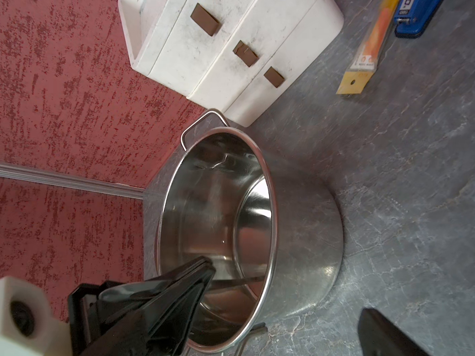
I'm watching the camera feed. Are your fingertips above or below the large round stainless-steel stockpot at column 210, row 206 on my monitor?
below
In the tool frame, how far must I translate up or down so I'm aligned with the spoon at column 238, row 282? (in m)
down: 0.245 m
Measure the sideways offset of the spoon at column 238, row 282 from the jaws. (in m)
left: 0.024 m
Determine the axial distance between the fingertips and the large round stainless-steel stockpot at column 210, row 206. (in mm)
320 mm
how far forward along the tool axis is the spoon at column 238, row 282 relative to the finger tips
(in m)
0.255 m
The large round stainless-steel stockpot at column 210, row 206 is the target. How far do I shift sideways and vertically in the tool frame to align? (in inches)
left: 3.1 in; down: 5.0 in
